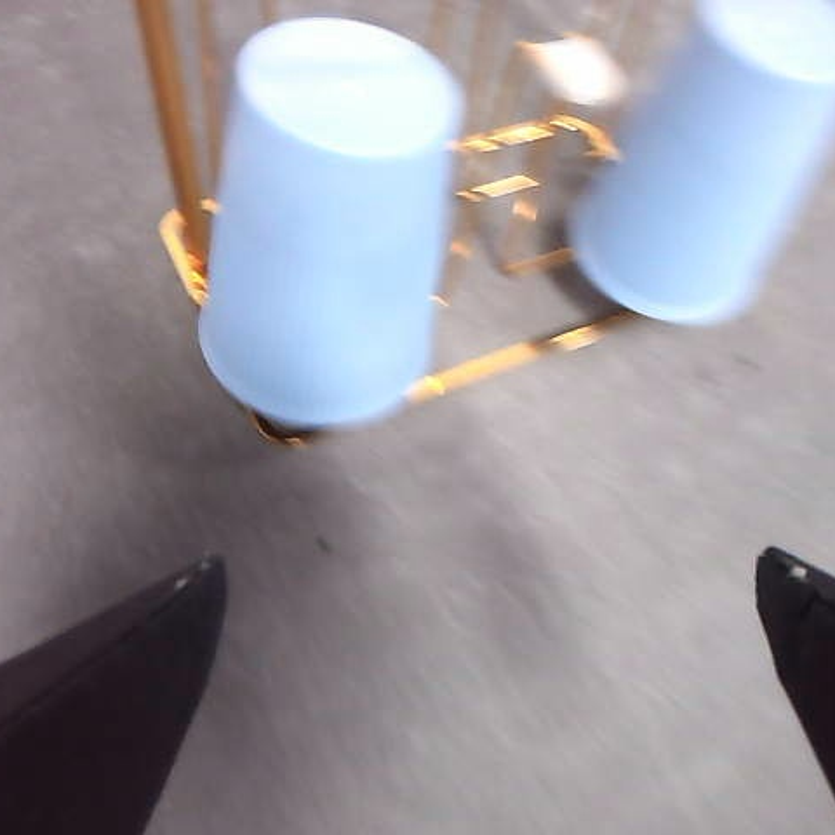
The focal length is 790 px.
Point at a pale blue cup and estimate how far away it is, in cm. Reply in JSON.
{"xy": [334, 192], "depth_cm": 20.8}
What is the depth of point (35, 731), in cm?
8.4
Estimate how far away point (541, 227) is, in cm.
40.7
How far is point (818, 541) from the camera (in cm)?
34.6
